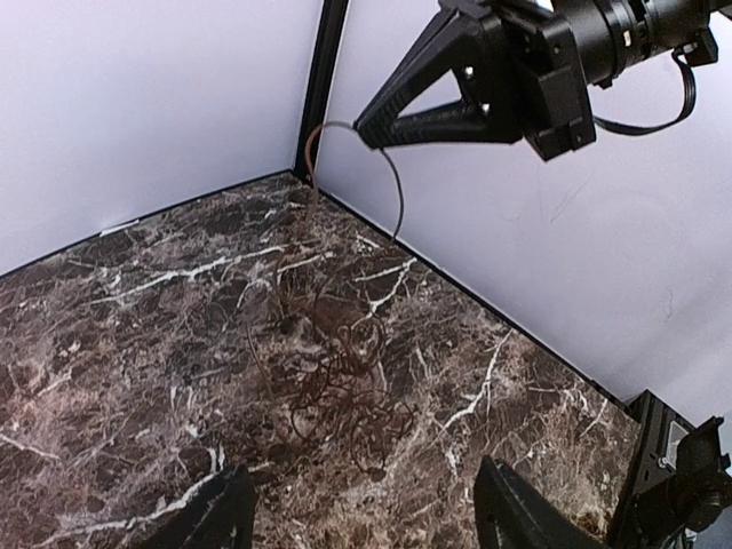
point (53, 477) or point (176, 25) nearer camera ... Point (53, 477)
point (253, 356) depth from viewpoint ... 39.0 cm
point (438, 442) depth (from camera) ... 35.6 cm
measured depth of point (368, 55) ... 57.5 cm
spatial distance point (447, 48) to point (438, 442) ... 33.6 cm
